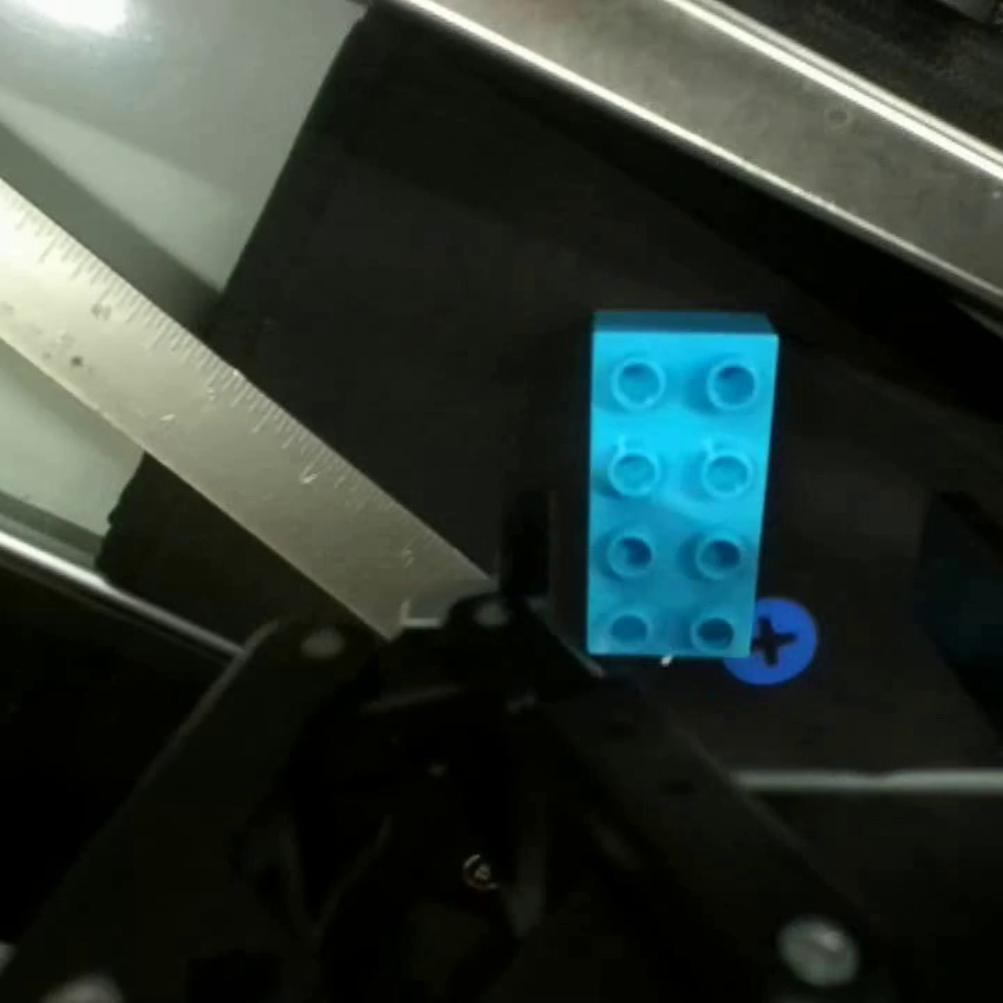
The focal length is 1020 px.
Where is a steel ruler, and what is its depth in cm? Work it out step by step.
Pixel: (84, 336)
Opposite edges: (47, 376), (126, 280)
Size in the image = sqrt((126 - 47)^2 + (376 - 280)^2) = 124 px
Real size: about 2.5 cm
Distance from the camera = focal length * real size / size in the image = 1020 * 2.5 / 124 = 20.6 cm
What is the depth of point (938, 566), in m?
0.180
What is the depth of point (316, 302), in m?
0.210
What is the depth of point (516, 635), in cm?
11.8
